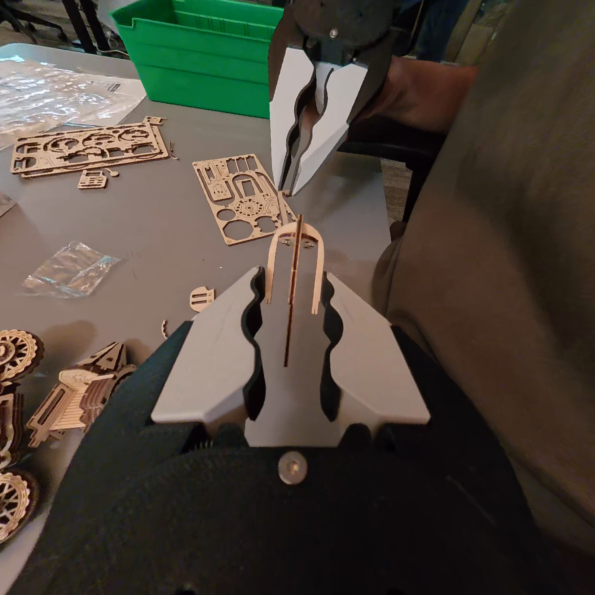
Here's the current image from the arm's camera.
[request] I want the depth gap: how far behind the surface at [546, 298] is the surface at [308, 389]? (Unit: m) Digits only.
[reply] 0.064
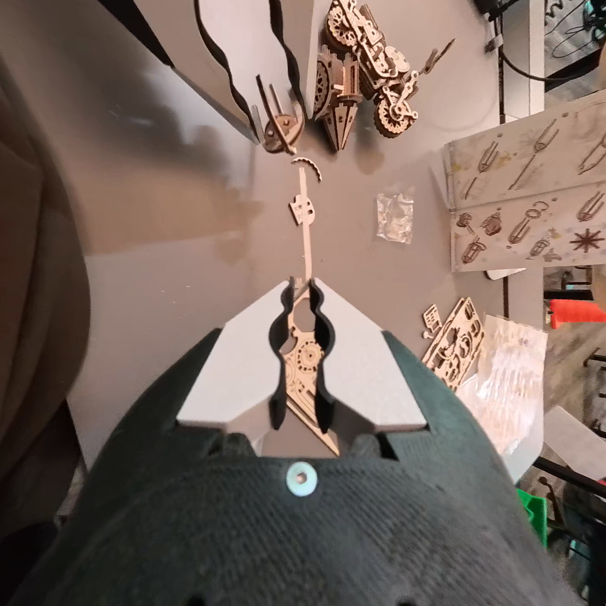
[request] I want the depth gap: how far behind the surface at [475, 462] is the surface at [586, 38]? (Unit: m) Digits only.
[reply] 2.055
